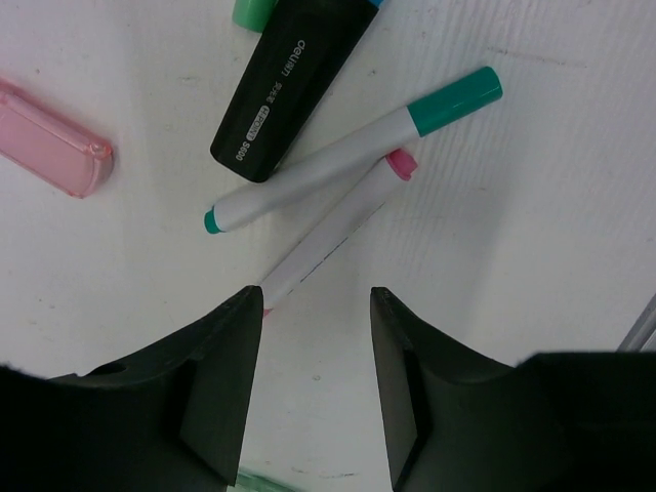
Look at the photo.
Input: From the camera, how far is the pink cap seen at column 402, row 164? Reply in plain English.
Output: Somewhere near 0.149 meters.
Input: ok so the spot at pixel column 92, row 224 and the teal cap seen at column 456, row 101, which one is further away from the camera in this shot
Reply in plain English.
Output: The spot at pixel column 92, row 224.
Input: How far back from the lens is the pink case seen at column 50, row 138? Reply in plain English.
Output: I'd say 0.147 meters.
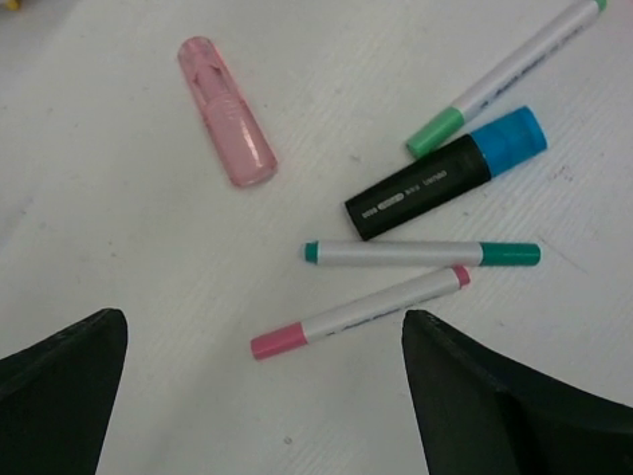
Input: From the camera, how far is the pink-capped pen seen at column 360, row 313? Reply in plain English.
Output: Somewhere near 0.286 meters.
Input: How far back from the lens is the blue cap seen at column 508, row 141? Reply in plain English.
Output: I'd say 0.271 meters.
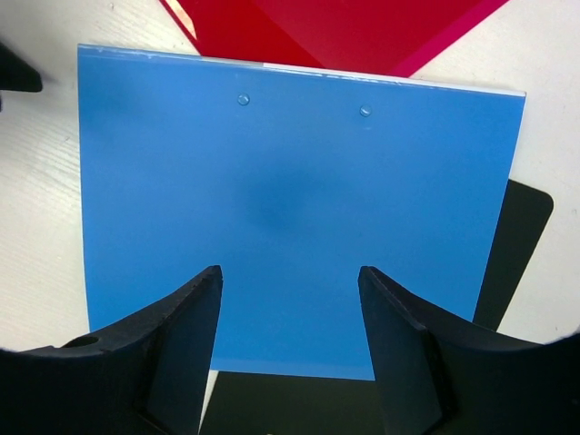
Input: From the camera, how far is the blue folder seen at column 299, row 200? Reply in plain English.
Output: Somewhere near 0.267 meters.
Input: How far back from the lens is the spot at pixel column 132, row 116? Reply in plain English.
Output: I'd say 0.248 meters.
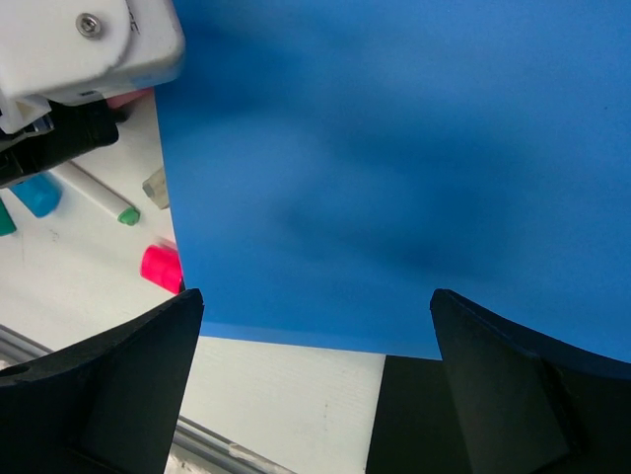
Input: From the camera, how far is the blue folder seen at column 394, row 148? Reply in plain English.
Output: Somewhere near 0.181 meters.
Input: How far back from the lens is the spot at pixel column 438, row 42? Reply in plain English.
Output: I'd say 0.162 meters.
